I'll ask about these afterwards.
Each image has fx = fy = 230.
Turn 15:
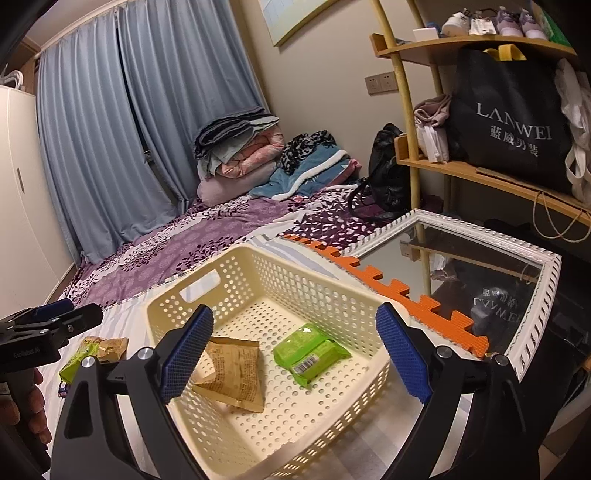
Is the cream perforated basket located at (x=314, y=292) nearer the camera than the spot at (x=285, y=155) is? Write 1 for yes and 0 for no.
1
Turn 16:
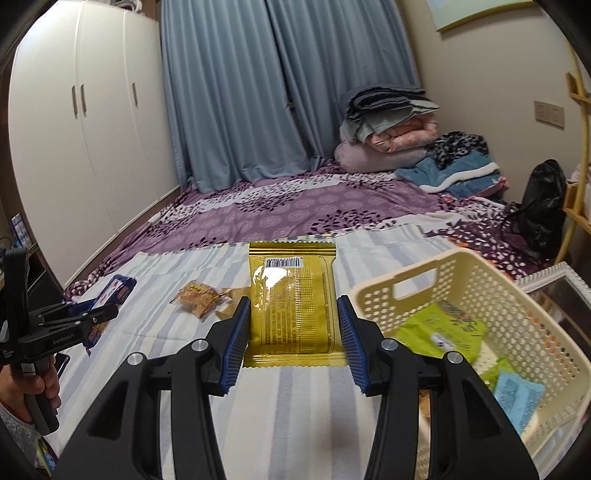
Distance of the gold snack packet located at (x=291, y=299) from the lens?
Close to 114mm.
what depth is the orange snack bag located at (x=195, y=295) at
Depth: 396mm.
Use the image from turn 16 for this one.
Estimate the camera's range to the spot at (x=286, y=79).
It's 1196mm away.
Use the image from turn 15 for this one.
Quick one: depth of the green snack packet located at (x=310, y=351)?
Looks like 237mm.
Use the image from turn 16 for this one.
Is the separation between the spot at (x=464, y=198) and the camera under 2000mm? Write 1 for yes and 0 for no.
1
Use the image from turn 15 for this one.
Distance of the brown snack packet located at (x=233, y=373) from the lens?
I'd say 213mm.
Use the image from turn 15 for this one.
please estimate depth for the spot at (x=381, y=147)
The camera is 715mm from the spot at (x=381, y=147).
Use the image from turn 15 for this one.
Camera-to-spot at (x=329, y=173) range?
Roughly 1137mm.
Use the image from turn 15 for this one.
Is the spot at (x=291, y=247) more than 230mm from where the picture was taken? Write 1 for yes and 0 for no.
1
